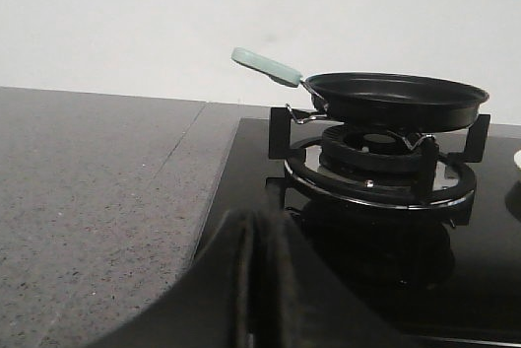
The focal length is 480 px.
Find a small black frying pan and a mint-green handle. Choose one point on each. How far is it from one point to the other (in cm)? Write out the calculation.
Small black frying pan: at (409, 104), depth ≈ 37.4 cm
Mint-green handle: at (286, 76), depth ≈ 37.2 cm
Offset across the image ≈ 9.7 cm
Depth offset = 37.4 - 37.2 = 0.2 cm
Straight-line distance = sqrt(offset across the image^2 + depth offset^2) = sqrt(9.7^2 + 0.2^2) = 9.7 cm
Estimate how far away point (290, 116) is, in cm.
44.8
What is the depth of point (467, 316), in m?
0.270
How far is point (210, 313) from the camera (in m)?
0.072
